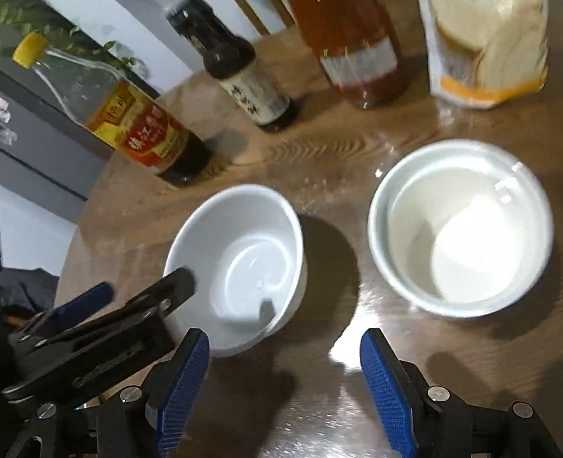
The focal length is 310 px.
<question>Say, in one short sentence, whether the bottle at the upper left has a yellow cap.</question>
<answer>Yes, the bottle at the upper left has a yellow cap.</answer>
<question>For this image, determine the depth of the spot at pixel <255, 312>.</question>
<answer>8.7 inches.</answer>
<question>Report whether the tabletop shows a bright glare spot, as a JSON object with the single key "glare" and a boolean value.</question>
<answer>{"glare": true}</answer>
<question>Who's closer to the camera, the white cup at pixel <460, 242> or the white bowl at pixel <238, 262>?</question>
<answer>Going with the white cup.</answer>
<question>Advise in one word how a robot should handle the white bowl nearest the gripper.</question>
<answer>Gently</answer>
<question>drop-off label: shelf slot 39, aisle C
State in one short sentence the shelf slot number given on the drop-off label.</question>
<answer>The shelf slot number is 39.</answer>
